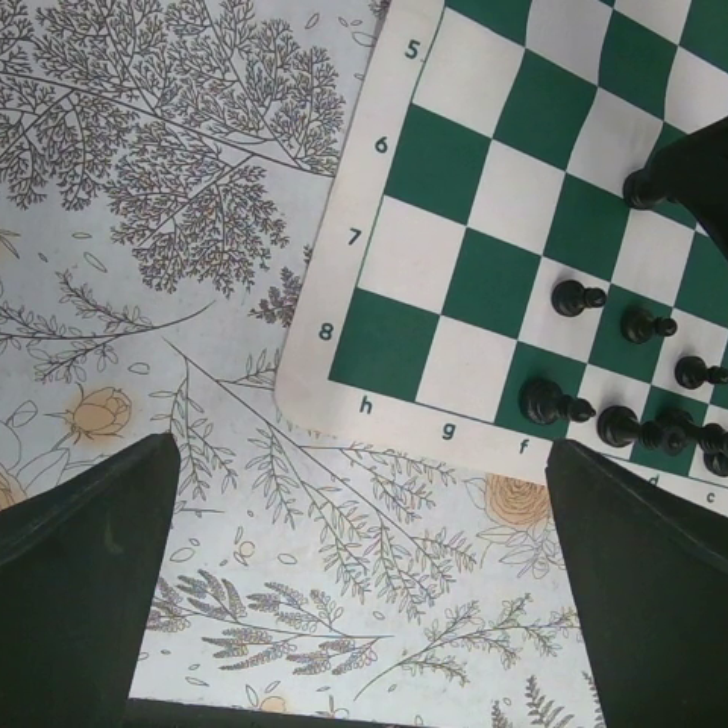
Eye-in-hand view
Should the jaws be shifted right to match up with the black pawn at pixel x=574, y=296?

yes

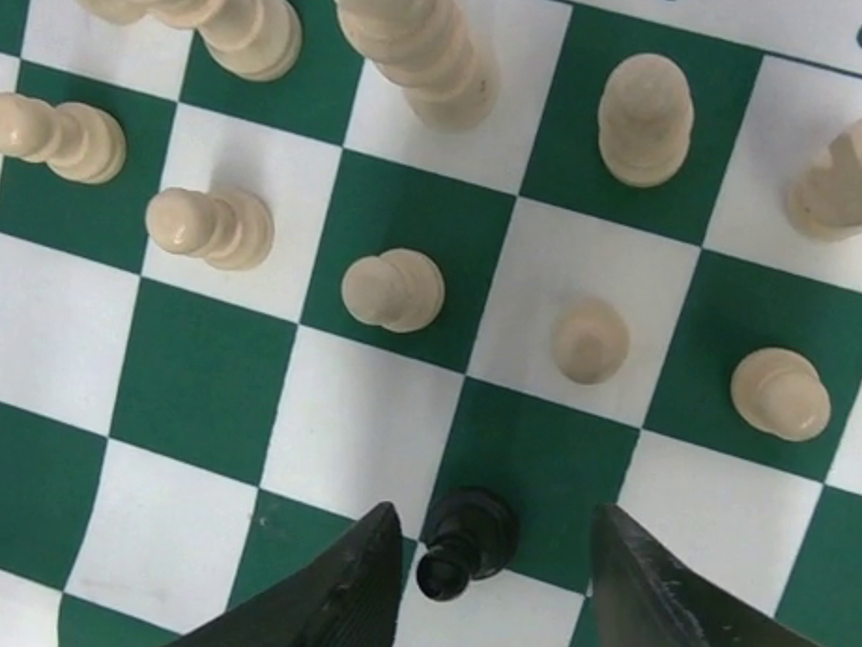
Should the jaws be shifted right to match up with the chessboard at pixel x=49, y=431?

no

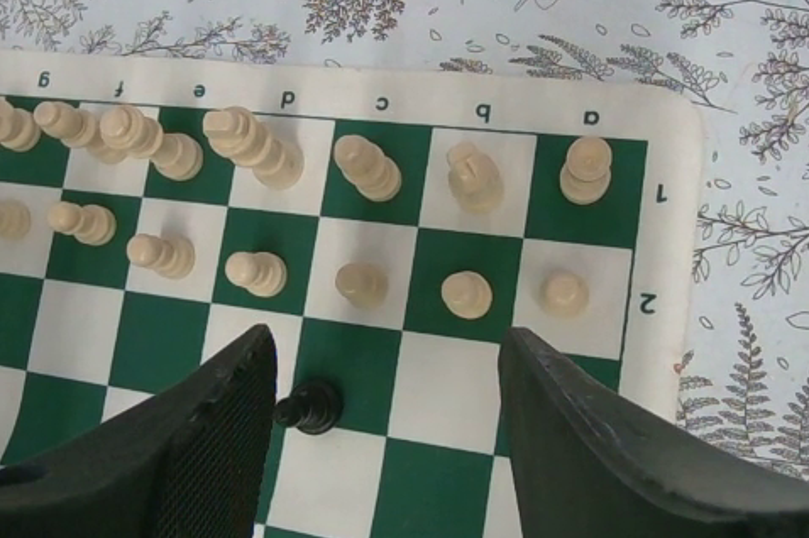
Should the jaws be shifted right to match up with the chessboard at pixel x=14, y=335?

no

